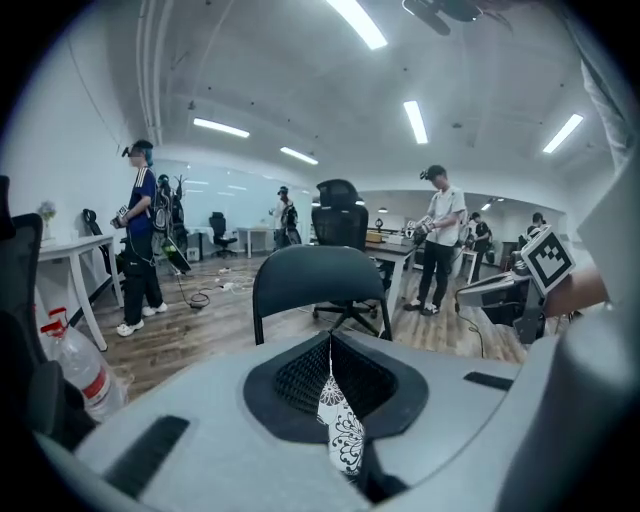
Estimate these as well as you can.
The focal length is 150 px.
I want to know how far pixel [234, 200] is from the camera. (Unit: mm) 3442 millimeters.
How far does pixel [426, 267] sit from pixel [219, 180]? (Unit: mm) 4470 millimeters.
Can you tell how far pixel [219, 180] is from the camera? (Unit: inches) 121.1 inches.
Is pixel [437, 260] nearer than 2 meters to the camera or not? Yes.
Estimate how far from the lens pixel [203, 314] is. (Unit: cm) 109.5 centimeters.
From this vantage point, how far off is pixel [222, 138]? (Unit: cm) 277.0 centimeters.
